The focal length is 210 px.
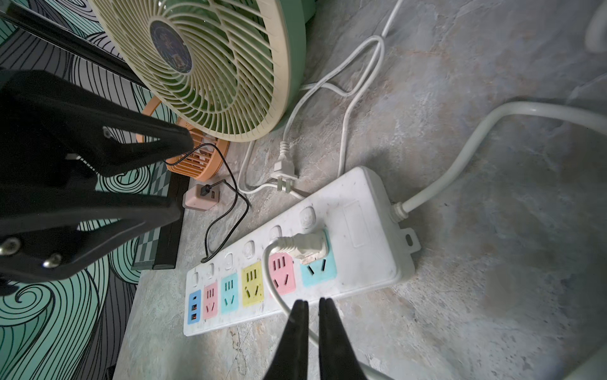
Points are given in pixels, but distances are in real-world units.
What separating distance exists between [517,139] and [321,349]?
160mm

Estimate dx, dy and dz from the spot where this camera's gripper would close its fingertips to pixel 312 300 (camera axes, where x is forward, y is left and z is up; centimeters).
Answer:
(7.3, -0.2, -3.3)

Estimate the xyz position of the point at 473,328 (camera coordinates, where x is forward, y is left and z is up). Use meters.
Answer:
(0.125, -0.097, -0.078)

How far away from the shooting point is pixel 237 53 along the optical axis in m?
0.198

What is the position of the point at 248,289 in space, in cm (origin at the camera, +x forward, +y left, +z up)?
(22.0, 6.3, -9.9)

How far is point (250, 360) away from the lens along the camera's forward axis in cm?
23.6

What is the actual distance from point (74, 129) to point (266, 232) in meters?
0.158

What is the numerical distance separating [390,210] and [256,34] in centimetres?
17.8

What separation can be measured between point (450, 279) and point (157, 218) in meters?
0.194

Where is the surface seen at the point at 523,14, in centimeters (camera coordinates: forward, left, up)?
(14.5, -14.6, 11.0)

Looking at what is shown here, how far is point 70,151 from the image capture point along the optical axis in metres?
0.147

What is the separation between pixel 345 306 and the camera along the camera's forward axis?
0.181 metres

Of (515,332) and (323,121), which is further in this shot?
(323,121)

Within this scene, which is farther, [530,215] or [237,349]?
[237,349]

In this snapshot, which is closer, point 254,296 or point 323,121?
point 254,296

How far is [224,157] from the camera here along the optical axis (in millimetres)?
399

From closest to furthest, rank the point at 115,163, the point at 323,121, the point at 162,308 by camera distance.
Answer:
1. the point at 115,163
2. the point at 323,121
3. the point at 162,308

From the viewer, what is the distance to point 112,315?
565 mm

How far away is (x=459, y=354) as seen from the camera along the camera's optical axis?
0.127m

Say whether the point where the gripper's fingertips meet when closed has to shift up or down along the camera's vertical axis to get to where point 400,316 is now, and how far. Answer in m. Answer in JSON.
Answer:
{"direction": "down", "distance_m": 0.035}

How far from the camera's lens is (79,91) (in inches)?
5.20

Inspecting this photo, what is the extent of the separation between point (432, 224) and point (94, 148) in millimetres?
245

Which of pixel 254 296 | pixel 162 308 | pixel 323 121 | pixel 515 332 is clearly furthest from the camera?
pixel 162 308

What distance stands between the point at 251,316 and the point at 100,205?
15.3 cm

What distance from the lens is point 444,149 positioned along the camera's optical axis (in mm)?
157

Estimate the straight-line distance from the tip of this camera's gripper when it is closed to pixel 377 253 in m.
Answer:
0.065

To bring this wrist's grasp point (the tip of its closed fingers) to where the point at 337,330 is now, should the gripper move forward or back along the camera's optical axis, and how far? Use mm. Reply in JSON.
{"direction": "back", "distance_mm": 22}
